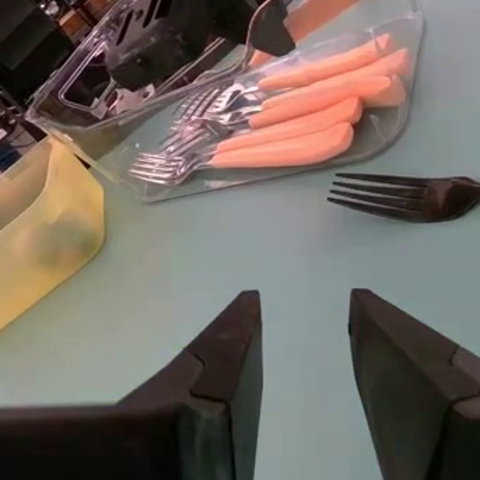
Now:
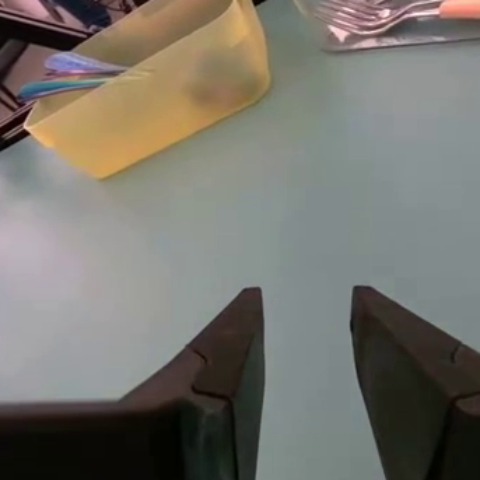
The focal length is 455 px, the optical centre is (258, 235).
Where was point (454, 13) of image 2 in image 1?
[222, 164]
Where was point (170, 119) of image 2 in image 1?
[20, 288]
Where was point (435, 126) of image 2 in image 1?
[214, 265]
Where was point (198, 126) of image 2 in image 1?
[48, 287]
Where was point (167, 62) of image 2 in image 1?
[1, 246]
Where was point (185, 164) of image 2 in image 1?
[39, 325]
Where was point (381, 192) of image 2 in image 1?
[176, 332]
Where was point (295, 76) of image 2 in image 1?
[124, 226]
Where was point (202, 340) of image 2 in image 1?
on the gripper
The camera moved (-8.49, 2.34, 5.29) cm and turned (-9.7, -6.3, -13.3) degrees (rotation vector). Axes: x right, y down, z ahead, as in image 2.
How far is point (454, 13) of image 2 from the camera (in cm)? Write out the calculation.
Same point in image 1: (222, 164)
Lens distortion: small
With the camera's turn undone = (222, 164) rotated by (9.7, 6.3, 13.3) degrees = (299, 82)
Disparity in x = 299 − 454 = -155 px
Pixels from centre = 299 − 258 = 41 px
Depth = (focal length × move right − pixels from centre × move ahead) / disparity = (455 × (-8.49) − 41 × 5.29) / (-155) = (-3862.95 − 216.89) / (-155) = -4079.84 / (-155) = 26.3 cm
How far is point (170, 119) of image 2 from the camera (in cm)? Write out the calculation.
Same point in image 1: (20, 288)
Lens distortion: small
With the camera's turn undone = (20, 288) rotated by (9.7, 6.3, 13.3) degrees = (83, 163)
Disparity in x = 83 − 170 = -87 px
Pixels from centre = 83 − 258 = -175 px
Depth = (focal length × move right − pixels from centre × move ahead) / disparity = (455 × (-8.49) − (-175) × 5.29) / (-87) = (-3862.95 − (-925.75)) / (-87) = -2937.2 / (-87) = 33.8 cm
